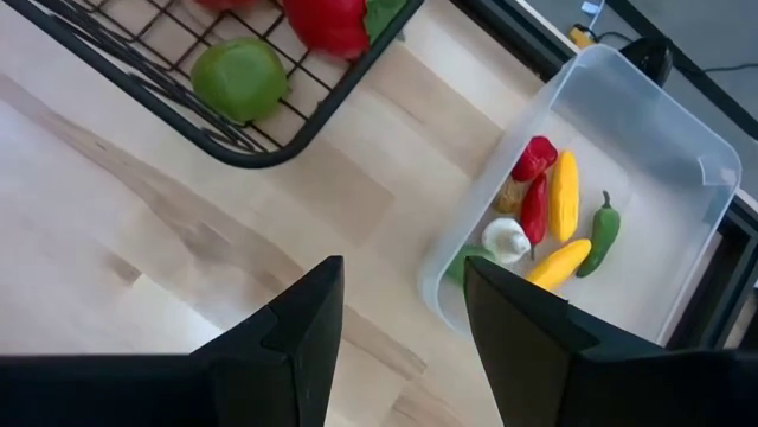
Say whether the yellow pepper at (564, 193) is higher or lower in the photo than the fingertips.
higher
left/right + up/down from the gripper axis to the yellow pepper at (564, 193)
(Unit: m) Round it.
0.12 m right and 0.03 m down
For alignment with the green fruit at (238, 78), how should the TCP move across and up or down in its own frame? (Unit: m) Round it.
0.09 m left and 0.05 m up
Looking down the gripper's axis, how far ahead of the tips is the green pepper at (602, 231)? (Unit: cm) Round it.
roughly 15 cm
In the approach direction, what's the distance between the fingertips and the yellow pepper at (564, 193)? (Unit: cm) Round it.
roughly 16 cm
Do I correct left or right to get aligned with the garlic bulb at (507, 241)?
right
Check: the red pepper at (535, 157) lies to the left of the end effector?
no
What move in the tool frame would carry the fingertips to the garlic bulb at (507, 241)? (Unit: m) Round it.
0.07 m right, 0.05 m down and 0.13 m forward
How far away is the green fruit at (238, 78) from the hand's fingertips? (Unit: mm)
roughly 158 mm
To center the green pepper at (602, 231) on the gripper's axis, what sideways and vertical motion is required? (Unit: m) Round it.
0.15 m right and 0.05 m down
